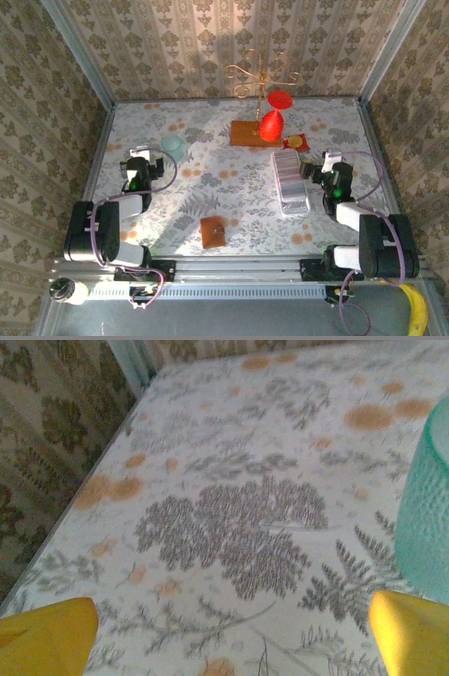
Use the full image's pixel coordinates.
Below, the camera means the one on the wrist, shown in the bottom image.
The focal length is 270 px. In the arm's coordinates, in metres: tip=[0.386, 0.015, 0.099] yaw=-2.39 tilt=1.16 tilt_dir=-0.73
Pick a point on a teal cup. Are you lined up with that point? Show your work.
Teal cup: pixel (428, 515)
Spot straight below the gripper: (259, 658)
Gap right in the picture ≈ 0.082 m
Gap up in the picture ≈ 0.036 m
Picture right, in the arm's axes = (cos(yaw), sin(yaw)) = (cos(-2.39), sin(-2.39)) = (-0.731, -0.683)
Picture up, in the arm's axes = (-sin(yaw), cos(yaw)) = (0.683, -0.731)
Move = gap right * picture right + gap up * picture up = 0.082 * (-0.731, -0.683) + 0.036 * (0.683, -0.731) = (-0.035, -0.082) m
Target = tip + move = (0.386, 0.015) + (-0.035, -0.082) = (0.351, -0.067) m
Distance to move = sqrt((-0.035)^2 + (-0.082)^2) = 0.089 m
Lined up (within 0.02 m)? 0.089 >= 0.02, so no
